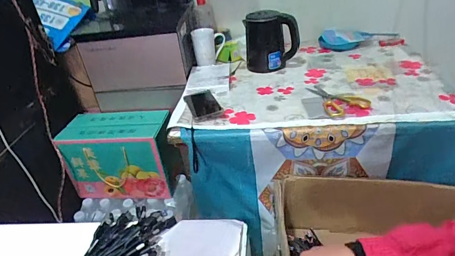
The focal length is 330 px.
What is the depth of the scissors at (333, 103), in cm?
85.8
